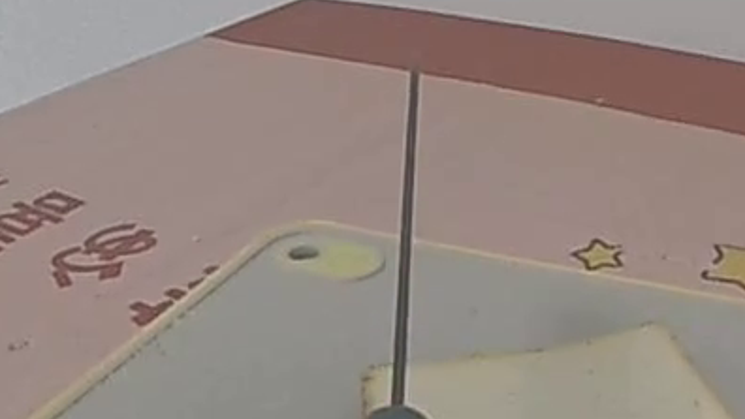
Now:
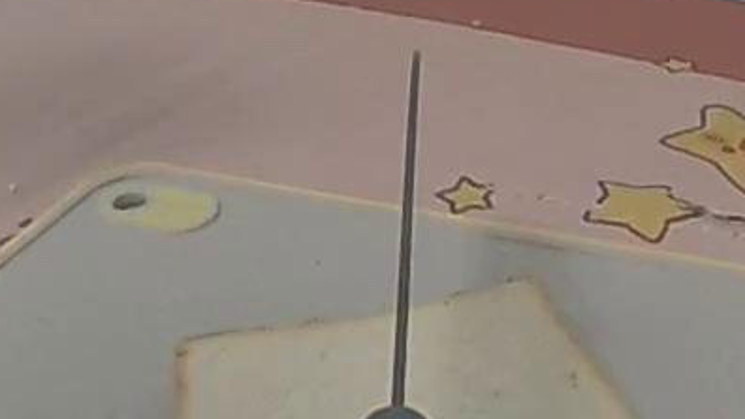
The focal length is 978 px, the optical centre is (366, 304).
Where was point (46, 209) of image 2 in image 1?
[227, 258]
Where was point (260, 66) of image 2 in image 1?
[407, 137]
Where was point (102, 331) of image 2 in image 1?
[290, 361]
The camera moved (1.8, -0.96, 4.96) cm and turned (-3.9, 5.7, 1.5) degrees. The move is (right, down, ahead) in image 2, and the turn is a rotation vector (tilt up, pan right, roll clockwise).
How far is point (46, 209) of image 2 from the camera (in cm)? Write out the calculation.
Same point in image 1: (227, 258)
Lens distortion: too large to triangulate
Estimated depth ≈ 34.7 cm
